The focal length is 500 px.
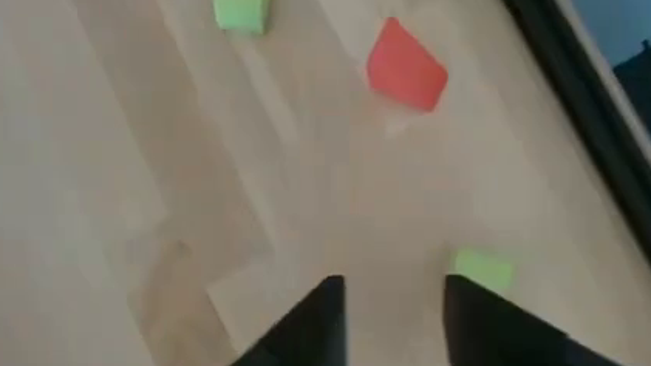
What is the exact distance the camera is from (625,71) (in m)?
0.647

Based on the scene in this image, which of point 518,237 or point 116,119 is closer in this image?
point 518,237

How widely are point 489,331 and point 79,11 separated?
351 mm

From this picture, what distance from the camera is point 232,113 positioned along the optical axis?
32.2 cm

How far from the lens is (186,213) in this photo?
1.034 ft

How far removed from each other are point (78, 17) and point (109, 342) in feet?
0.692

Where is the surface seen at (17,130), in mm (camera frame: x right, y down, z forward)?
(-199, -33, 334)

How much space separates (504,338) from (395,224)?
0.229m

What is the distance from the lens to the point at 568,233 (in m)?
0.290

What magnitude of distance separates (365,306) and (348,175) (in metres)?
0.080

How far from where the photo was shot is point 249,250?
0.308 m

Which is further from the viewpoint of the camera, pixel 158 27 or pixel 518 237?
pixel 158 27

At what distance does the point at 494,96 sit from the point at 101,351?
0.288m

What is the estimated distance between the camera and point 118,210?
0.319 metres

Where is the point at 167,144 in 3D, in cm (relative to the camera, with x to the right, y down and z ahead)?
(-9.9, -2.4, 32.3)

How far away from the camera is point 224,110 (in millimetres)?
323

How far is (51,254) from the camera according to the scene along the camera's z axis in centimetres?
31.9

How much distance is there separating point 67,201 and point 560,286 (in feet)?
1.012

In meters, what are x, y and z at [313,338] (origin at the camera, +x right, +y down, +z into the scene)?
(-0.002, 0.023, 0.074)

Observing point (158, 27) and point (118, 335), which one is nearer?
point (118, 335)

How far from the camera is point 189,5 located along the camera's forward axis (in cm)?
33.6
